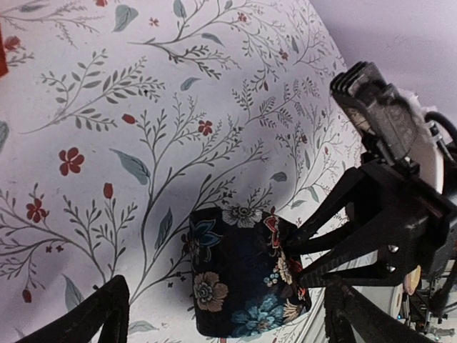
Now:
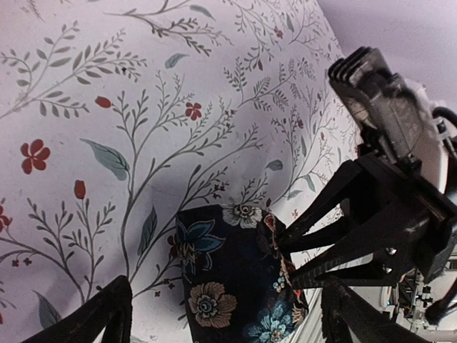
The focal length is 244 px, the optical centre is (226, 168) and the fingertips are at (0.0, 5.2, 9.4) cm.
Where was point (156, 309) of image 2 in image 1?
[169, 299]
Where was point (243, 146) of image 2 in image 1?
[249, 159]
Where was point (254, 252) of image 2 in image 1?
[249, 249]
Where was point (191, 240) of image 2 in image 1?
[197, 236]
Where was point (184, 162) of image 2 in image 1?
[197, 171]
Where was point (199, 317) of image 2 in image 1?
[199, 302]
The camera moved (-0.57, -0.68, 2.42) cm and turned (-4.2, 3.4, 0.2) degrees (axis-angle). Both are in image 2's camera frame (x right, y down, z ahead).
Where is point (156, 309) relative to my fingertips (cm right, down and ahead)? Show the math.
Match in image 1: (169, 299)
Lens distortion: too large to triangulate
Estimated depth ≈ 12.6 cm
Right of the camera ≈ -4.2 cm
Down from the camera ≈ 8.5 cm
From the fingertips = (right, down, depth) - fingertips = (-4.2, 8.5, 12.6) - (0.0, 5.2, 9.4) = (-4.2, 3.3, 3.2) cm
Between the fingers? no
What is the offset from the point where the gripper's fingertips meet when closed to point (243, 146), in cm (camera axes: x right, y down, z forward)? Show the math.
Match in image 1: (249, 159)
Lens distortion: small
Without the rotation = (249, 159) rotated by (4.2, -3.4, -0.2) degrees = (234, 141)
Parallax in x = 234 - 243 = -9 px, too small to triangulate
Estimated depth ≈ 19.2 cm
Right of the camera = (x - centre x) × depth / focal length = (243 - 226) × 19.2 / 244 = 1.3 cm
Down from the camera = (y - centre y) × depth / focal length = (146 - 168) × 19.2 / 244 = -1.7 cm
From the fingertips = (right, down, depth) - fingertips = (1.3, -1.7, 19.2) - (0.0, 5.2, 9.4) = (1.3, -6.9, 9.8) cm
Between the fingers? no
